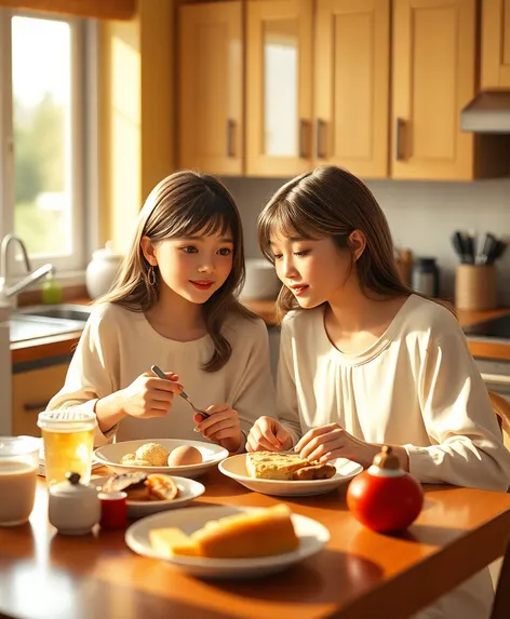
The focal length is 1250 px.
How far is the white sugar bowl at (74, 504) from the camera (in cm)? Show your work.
Edge pixels: (74, 472), (74, 535)
Physical size ~ 8.7 cm
Size in the image = 535 - 472 = 63 px
Depth = focal length * physical size / size in the image = 1250 * 8.7 / 63 = 172.6 cm
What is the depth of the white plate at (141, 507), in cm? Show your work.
Edge pixels: (92, 482), (194, 480)
Physical size ~ 15.0 cm
Size in the image = sqrt((194 - 92)**2 + (482 - 480)**2) = 102 px
Depth = focal length * physical size / size in the image = 1250 * 15.0 / 102 = 183.8 cm
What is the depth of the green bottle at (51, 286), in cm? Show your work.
Edge pixels: (52, 271), (52, 304)
Physical size ~ 11.4 cm
Size in the image = 304 - 271 = 33 px
Depth = focal length * physical size / size in the image = 1250 * 11.4 / 33 = 431.8 cm
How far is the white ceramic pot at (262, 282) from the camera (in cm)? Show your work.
Edge pixels: (259, 258), (259, 300)
Physical size ~ 14.3 cm
Size in the image = 300 - 258 = 42 px
Depth = focal length * physical size / size in the image = 1250 * 14.3 / 42 = 425.6 cm
